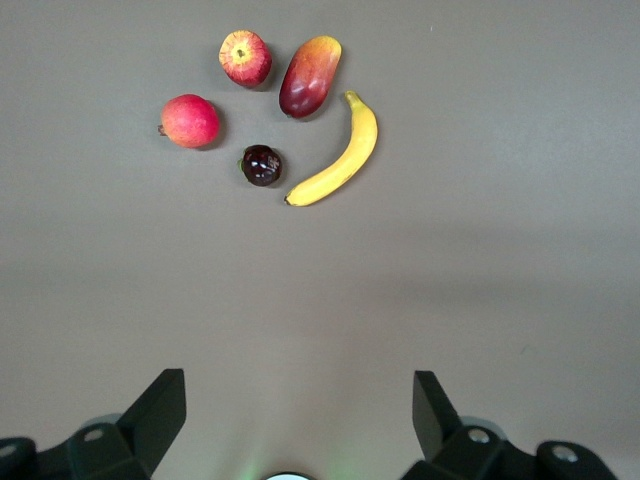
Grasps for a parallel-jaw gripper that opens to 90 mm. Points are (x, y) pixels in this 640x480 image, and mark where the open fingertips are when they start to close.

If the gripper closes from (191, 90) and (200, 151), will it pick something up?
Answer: Yes

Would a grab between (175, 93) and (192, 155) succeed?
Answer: Yes

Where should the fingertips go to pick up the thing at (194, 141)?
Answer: [[184, 151], [200, 91]]

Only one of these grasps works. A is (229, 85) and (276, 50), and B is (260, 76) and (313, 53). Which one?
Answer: A

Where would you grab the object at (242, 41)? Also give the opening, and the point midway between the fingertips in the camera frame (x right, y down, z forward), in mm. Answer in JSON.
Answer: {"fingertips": [[226, 84], [271, 40]], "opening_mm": 88, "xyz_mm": [-106, -259, 550]}

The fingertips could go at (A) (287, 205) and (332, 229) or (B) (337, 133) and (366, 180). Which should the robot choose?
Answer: B

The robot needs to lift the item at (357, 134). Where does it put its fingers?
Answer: [[330, 155], [363, 174]]

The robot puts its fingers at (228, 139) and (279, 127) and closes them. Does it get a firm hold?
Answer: No

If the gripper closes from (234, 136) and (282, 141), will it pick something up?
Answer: No

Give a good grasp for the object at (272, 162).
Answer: [[262, 192], [265, 139]]

